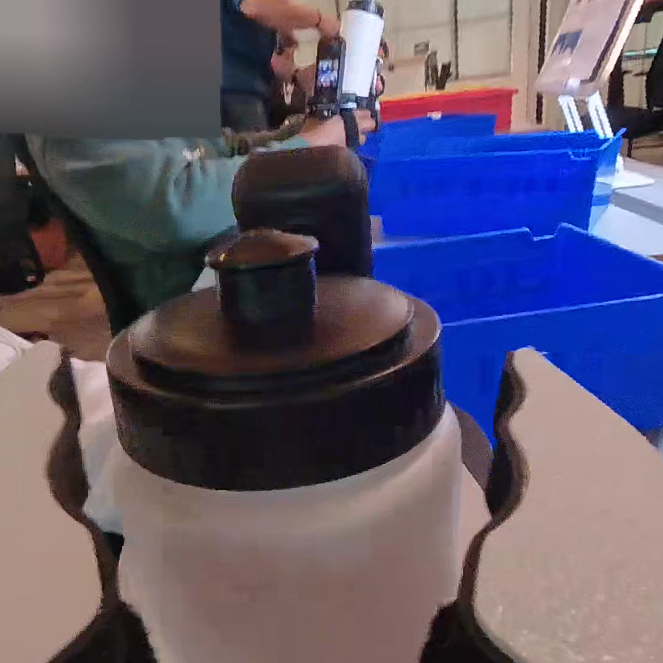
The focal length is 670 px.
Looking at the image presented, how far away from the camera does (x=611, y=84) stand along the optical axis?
16.053 feet

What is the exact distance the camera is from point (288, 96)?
1530mm

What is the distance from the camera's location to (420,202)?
36.86 inches

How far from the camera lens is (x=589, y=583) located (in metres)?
0.077

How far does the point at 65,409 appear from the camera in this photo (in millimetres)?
110

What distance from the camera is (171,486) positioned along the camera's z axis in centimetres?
11.7

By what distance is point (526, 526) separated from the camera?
8.4 centimetres

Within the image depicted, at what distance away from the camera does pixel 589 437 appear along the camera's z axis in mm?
101
